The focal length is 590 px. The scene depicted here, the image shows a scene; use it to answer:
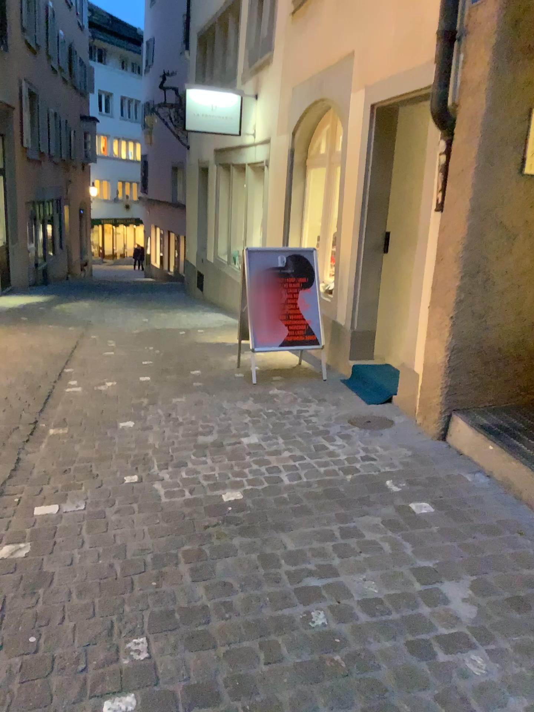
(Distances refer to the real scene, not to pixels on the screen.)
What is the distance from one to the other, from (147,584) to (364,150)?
3.64 meters

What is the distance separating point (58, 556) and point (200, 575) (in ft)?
1.88

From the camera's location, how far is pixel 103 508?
2646 mm

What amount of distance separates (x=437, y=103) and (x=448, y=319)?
120 cm

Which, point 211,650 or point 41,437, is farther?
point 41,437

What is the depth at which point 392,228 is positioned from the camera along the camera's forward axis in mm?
4969

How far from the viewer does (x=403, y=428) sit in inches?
145

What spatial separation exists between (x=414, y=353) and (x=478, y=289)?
65 centimetres

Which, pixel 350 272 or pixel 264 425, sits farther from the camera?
pixel 350 272

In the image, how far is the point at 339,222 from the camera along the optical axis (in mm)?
4922

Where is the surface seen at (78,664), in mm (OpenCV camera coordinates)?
(-555, 934, 1742)

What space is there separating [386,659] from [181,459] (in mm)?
1675

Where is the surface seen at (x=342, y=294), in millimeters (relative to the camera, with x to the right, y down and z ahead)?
(627, -439, 4859)

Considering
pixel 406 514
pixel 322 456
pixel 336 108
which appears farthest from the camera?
pixel 336 108

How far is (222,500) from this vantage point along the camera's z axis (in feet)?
9.02

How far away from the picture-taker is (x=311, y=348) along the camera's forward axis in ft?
16.3

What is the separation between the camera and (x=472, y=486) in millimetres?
2912

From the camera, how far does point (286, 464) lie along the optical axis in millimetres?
3154

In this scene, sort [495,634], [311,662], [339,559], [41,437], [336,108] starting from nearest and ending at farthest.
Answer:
[311,662] → [495,634] → [339,559] → [41,437] → [336,108]

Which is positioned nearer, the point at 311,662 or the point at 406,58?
the point at 311,662

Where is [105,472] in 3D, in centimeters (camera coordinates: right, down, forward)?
(-82, 64, 303)

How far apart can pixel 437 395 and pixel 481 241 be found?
0.90m

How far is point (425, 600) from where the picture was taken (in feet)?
6.76
